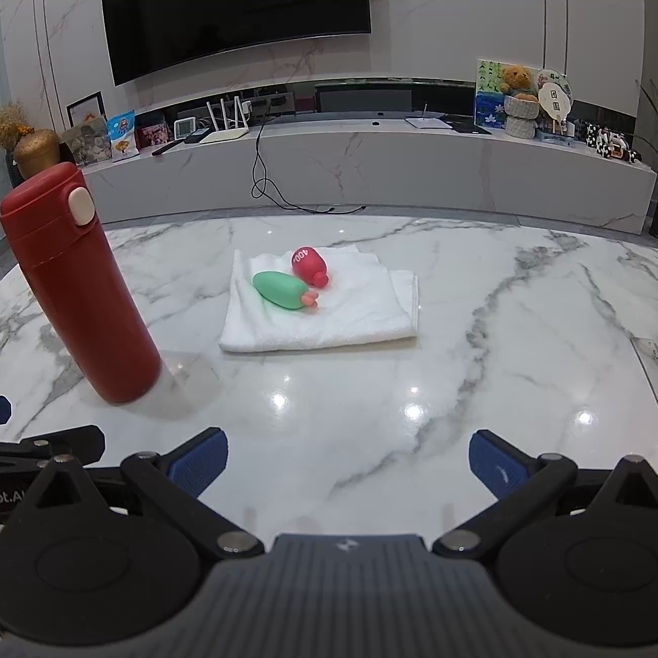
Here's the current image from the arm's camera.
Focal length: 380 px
Would the small green bottle at [281, 290] take up more of the picture if it were relocated to the flask's position? Answer: yes
If a cord tied at the lens exactly reached the flask, would it be too short for the small green bottle at [281, 290]? Answer: yes
If a detector's box for the flask landed squarely on the small green bottle at [281, 290], is the box displaced to the right or left of where it belongs? Answer: right
Someone directly behind the camera, looking where it looks, wants to face the flask. Should they turn left or right? Answer: left
